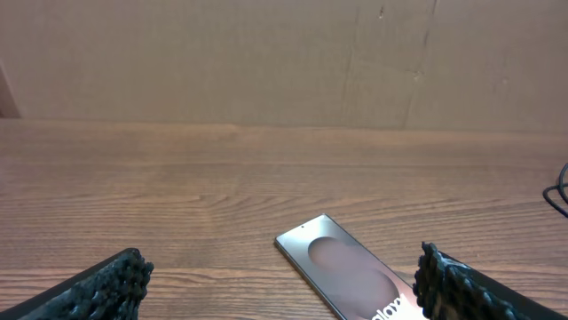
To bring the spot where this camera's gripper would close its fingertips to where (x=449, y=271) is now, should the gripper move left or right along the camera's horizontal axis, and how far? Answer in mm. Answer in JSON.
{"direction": "right", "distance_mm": 46}

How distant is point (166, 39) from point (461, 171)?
22.94 inches

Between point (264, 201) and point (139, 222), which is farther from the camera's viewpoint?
point (264, 201)

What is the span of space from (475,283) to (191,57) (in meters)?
0.59

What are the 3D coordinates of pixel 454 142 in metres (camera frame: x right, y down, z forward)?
(0.352, -0.037, 0.593)

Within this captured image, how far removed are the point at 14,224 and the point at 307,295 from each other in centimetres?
35.2

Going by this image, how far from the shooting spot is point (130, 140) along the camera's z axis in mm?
540

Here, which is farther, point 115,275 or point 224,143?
point 224,143

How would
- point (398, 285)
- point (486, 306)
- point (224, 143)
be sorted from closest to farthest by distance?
point (486, 306), point (398, 285), point (224, 143)

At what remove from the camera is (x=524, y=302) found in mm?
60

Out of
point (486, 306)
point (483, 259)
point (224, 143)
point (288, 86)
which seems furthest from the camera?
point (288, 86)

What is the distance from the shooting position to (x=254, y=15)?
1.728ft

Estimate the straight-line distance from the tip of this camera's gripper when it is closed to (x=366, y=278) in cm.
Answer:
23.1

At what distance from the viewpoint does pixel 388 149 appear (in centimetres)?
55.2

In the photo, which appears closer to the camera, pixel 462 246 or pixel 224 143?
pixel 462 246

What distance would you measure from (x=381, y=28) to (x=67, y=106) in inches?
25.68

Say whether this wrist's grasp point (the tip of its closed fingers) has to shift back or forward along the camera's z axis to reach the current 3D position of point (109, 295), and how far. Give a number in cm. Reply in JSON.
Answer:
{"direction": "back", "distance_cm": 1.8}

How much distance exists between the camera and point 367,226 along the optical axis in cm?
36.5

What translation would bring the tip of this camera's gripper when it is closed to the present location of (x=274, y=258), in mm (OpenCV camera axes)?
(-10, 73, 219)

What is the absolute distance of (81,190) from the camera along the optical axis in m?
0.40

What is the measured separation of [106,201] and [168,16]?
0.35 metres

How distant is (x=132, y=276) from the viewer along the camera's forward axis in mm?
88

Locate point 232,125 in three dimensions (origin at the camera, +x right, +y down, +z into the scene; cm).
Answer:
(-11.0, -7.4, 61.5)

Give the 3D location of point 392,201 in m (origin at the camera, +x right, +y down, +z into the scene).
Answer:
(0.154, 0.058, 0.412)

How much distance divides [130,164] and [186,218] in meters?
0.17

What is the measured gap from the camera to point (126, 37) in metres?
0.54

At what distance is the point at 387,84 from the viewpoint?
601 millimetres
